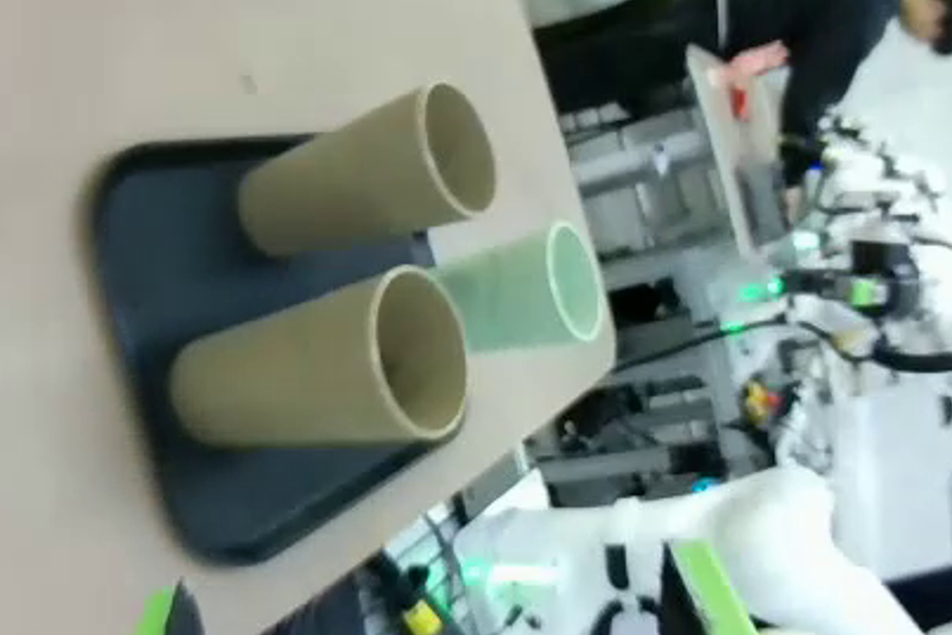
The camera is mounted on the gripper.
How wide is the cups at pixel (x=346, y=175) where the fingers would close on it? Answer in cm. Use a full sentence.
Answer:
The span of the cups at pixel (x=346, y=175) from edge to edge is 7.5 centimeters.
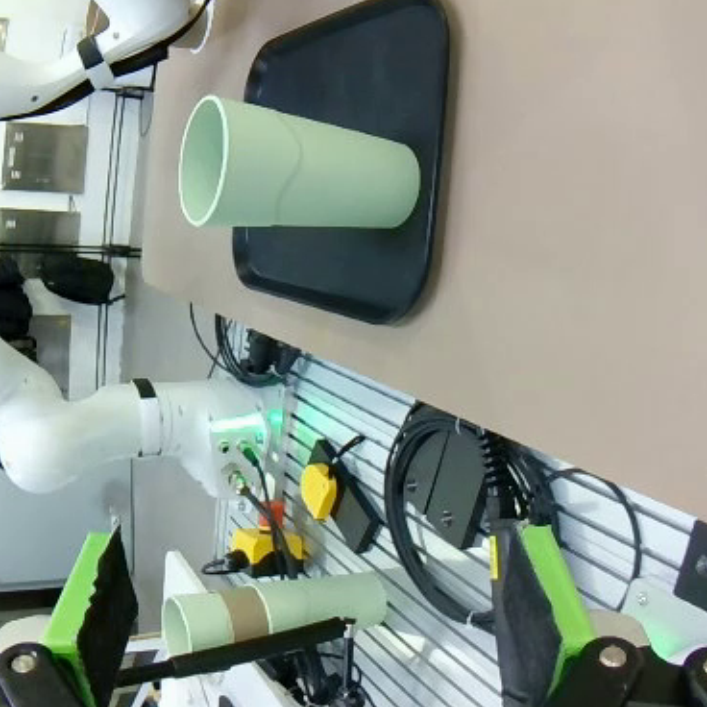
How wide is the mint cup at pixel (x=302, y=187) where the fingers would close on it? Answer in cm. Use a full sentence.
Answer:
The span of the mint cup at pixel (x=302, y=187) from edge to edge is 7.5 centimeters.
